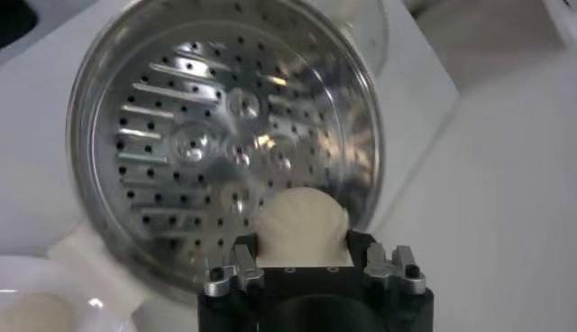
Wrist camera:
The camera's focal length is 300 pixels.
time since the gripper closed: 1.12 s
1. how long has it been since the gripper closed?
it's been 1.12 s since the gripper closed.
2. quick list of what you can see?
metal steamer tray, pale buns, white dish, black gripper
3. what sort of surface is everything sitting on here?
a plain white tabletop
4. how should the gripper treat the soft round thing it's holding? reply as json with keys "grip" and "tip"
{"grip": "gentle", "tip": "squeeze lightly so it doesn't get squashed, and lower it slowly before letting go"}
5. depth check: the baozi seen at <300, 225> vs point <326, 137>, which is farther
point <326, 137>
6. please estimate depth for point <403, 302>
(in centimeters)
14.2
